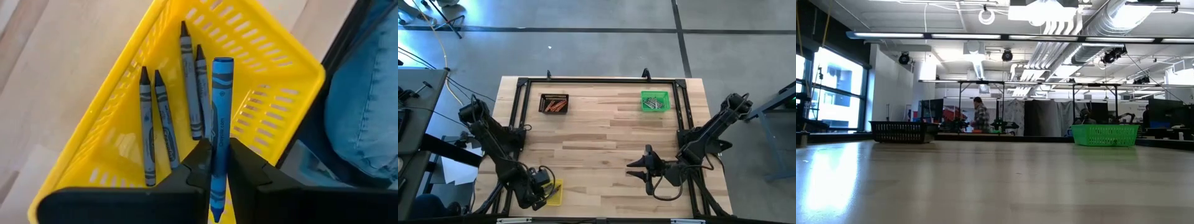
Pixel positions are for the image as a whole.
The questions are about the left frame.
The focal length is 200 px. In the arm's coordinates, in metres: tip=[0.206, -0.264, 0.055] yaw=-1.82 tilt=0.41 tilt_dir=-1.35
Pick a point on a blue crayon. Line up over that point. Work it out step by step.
Blue crayon: at (221, 112)
Going straight down, the gripper lands at: (185, 124)
Gap right in the picture ≈ -0.008 m, after correcting for the viewing angle (in raw pixels, the point is right of the landing spot)
Gap up in the picture ≈ 0.023 m
Picture right, in the arm's axes = (cos(yaw), sin(yaw)) = (cos(-1.82), sin(-1.82)) = (-0.247, -0.969)
Picture up, in the arm's axes = (-sin(yaw), cos(yaw)) = (0.969, -0.247)
Move = gap right · picture right + gap up · picture up = -0.008 · (-0.247, -0.969) + 0.023 · (0.969, -0.247) = (0.024, 0.002) m
Goal = tip + move = (0.206, -0.264) + (0.024, 0.002) = (0.230, -0.262) m
Distance to move = √(0.024² + 0.002²) = 0.024 m
Already lined up (within 0.02 m)? 0.024 ≥ 0.02, so no
